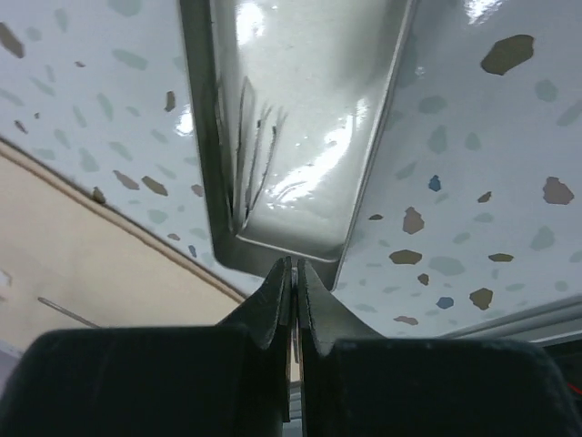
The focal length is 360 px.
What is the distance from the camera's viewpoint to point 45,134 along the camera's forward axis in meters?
0.243

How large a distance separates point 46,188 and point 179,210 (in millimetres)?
108

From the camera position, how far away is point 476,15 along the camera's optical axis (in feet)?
0.446

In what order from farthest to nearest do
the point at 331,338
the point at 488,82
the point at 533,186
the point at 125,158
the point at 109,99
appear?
1. the point at 125,158
2. the point at 109,99
3. the point at 533,186
4. the point at 488,82
5. the point at 331,338

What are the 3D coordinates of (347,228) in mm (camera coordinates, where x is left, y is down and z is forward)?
(-33, 3, 236)

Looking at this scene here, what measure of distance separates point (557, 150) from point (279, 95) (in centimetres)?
13.6

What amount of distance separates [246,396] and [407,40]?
0.501 feet

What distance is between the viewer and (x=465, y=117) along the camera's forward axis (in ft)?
0.542

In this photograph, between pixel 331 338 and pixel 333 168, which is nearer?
pixel 331 338

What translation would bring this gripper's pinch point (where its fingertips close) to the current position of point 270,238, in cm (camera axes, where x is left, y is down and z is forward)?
(1.9, -0.7, 11.3)

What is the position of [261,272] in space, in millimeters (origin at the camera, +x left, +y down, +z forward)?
(26, 34, 254)

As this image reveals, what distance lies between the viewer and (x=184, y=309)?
1.213ft

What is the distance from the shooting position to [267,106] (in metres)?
0.186

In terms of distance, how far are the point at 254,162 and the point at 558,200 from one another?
16.7cm

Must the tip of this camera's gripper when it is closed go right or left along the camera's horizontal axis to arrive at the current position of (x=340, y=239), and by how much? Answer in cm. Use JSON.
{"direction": "right", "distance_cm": 3.0}

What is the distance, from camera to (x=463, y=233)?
0.215 meters

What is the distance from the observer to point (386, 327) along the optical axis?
310 mm

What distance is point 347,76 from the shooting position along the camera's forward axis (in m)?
0.165

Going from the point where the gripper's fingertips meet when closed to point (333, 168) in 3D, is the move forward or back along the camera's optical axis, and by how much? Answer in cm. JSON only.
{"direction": "forward", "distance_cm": 5.4}

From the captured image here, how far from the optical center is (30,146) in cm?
25.5

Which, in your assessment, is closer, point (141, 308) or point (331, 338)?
point (331, 338)

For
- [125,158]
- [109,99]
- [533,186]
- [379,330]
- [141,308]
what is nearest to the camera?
[533,186]

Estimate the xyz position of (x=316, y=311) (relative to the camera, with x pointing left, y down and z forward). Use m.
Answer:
(-0.004, 0.022, 0.089)

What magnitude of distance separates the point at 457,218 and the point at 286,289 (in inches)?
5.57

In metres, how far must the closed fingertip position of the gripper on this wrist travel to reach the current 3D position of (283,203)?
0.090

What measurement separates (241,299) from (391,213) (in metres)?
0.172

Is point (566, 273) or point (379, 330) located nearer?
point (566, 273)
